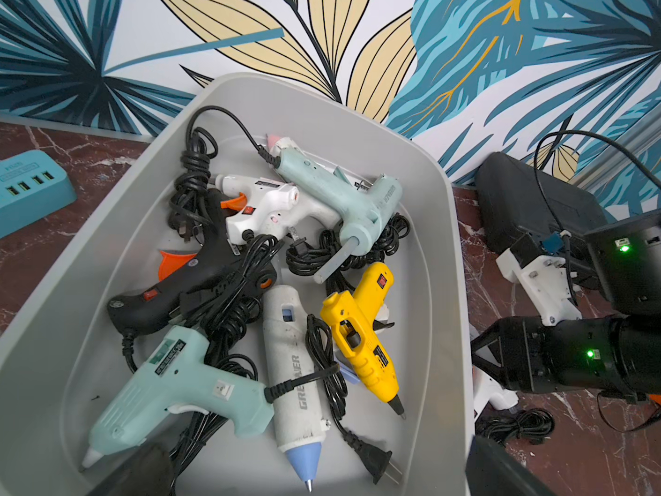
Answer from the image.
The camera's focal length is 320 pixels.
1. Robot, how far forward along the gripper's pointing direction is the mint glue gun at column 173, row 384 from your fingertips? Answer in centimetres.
11 centimetres or so.
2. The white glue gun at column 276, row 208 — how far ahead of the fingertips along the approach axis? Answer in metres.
The white glue gun at column 276, row 208: 0.28 metres.
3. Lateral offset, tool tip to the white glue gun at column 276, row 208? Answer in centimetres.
5 centimetres to the left, approximately.
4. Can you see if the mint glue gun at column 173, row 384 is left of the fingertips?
Yes.
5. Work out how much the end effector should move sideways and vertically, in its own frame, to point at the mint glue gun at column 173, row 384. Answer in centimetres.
It's 11 centimetres to the left and 8 centimetres down in the gripper's frame.
